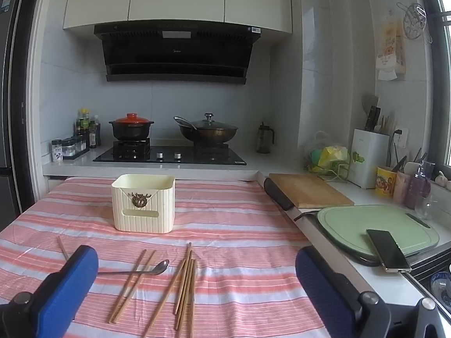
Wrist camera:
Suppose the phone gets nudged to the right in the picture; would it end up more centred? No
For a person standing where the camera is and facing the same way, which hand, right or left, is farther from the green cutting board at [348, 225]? Left
